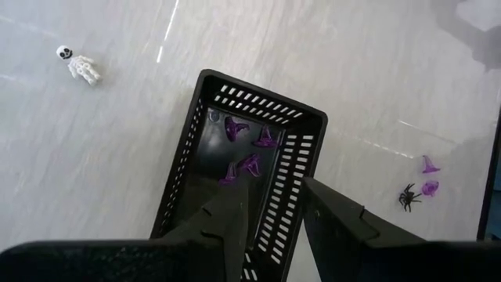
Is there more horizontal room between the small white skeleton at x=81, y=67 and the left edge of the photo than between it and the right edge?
no
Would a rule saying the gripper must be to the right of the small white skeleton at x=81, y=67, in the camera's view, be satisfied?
yes
